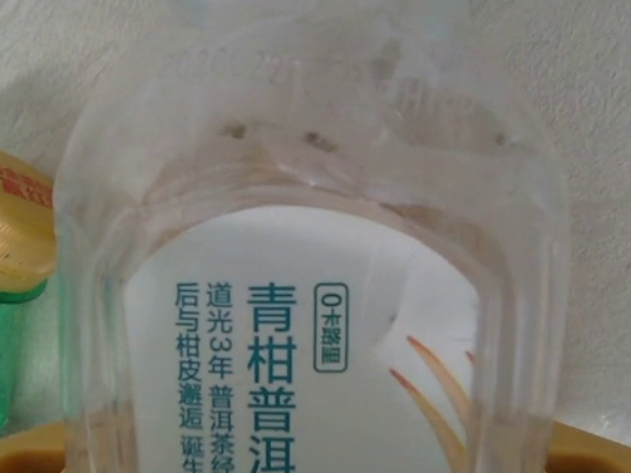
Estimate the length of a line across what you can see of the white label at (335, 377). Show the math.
Actual size ≈ 3.7 cm
Edges: (133, 377), (469, 377)
Size in pixels = 469 − 133 = 336 px
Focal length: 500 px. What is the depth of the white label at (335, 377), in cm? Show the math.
Distance from the camera = focal length × actual size / size in pixels = 500 × 3.7 / 336 = 5.5 cm
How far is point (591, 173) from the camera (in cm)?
9.0
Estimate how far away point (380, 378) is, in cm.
5.3
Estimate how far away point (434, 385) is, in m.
0.054
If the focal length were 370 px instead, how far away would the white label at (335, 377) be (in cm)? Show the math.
Distance from the camera = focal length × actual size / size in pixels = 370 × 3.7 / 336 = 4.1 cm
